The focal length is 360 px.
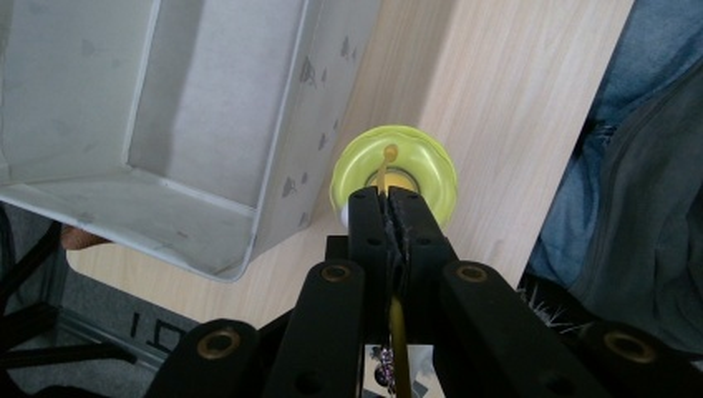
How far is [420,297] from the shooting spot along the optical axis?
3.36 inches

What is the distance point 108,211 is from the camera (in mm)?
328

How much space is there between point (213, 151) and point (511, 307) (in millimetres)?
457

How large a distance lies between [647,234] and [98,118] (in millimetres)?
634

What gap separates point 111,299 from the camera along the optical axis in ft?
4.251

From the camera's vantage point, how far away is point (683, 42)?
390 mm

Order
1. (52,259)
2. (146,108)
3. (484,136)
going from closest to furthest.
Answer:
(484,136), (146,108), (52,259)

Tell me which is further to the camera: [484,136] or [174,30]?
[174,30]

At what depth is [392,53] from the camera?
0.415 meters

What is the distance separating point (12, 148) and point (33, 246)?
1.344 metres

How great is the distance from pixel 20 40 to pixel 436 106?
1.349 ft

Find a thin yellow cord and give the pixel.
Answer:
(382, 171)

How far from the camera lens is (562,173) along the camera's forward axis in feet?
1.310

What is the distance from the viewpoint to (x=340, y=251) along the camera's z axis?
9.7cm

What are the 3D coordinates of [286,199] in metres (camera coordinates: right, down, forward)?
(-0.057, 0.000, 0.316)

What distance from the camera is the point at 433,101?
41.4 centimetres

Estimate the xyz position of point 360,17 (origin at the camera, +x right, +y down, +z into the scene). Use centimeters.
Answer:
(0.9, -17.9, 35.2)

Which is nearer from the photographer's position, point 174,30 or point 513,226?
point 513,226
